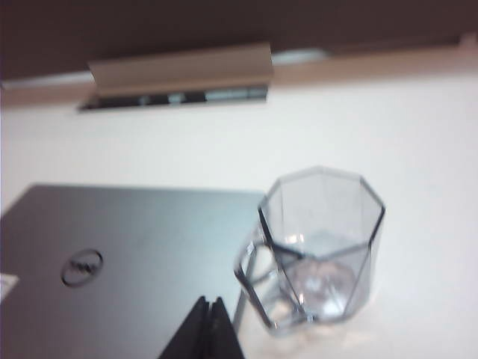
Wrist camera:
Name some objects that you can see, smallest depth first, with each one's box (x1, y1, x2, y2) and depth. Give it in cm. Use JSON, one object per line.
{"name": "clear glass mug", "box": [235, 168, 385, 332], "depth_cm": 26.8}
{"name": "gray Dell laptop", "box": [0, 185, 263, 359], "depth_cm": 31.9}

